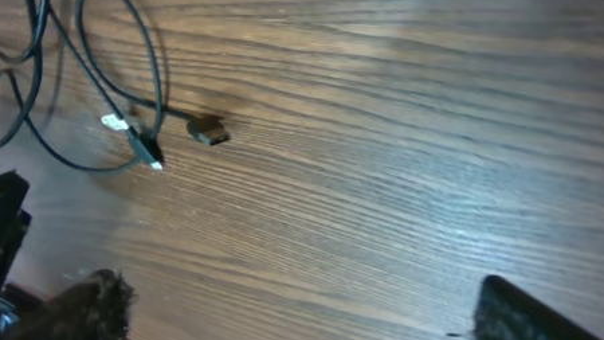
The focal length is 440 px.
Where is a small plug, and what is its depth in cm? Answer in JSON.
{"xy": [206, 129], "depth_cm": 23.3}
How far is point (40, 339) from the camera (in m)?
0.065
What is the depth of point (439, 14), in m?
0.164
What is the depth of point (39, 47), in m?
0.289
